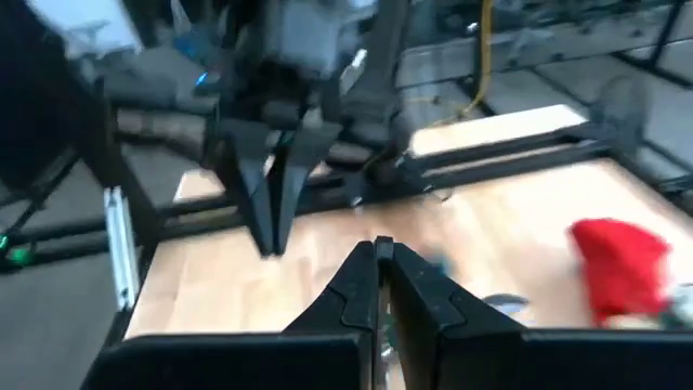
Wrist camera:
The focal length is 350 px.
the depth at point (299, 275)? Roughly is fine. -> 46 cm
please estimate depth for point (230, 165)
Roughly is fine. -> 22 cm
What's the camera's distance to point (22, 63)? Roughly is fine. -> 34 cm
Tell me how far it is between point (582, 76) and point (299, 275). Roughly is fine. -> 327 cm
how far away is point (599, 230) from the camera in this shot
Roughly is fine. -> 38 cm
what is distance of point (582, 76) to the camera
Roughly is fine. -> 286 cm
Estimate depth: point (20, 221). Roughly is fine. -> 211 cm
